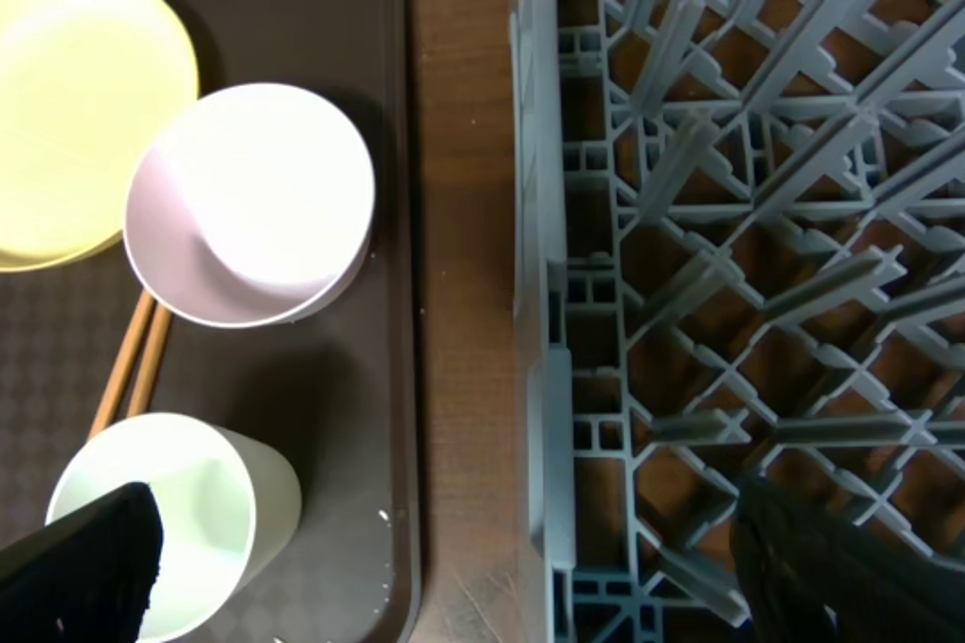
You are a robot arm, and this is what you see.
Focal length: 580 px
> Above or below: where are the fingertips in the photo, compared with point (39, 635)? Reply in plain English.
In the photo, the fingertips are above point (39, 635).
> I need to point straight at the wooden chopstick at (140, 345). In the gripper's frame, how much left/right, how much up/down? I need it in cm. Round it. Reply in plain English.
The in-plane displacement from the gripper axis to the wooden chopstick at (140, 345) amounts to 15 cm to the left and 6 cm down.
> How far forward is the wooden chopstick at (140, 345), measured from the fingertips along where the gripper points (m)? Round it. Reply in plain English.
The gripper's remaining advance to be level with the wooden chopstick at (140, 345) is 0.19 m.
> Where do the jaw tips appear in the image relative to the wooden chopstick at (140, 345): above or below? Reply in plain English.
The jaw tips appear below the wooden chopstick at (140, 345) in the image.
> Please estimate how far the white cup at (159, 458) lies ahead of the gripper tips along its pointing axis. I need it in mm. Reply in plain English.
The remaining forward travel before the fingers are even with the white cup at (159, 458) is 103 mm.
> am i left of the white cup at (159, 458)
No.
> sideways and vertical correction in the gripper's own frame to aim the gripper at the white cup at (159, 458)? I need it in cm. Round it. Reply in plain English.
The alignment correction needed for the white cup at (159, 458) in the gripper's own frame is 10 cm to the left and 7 cm down.
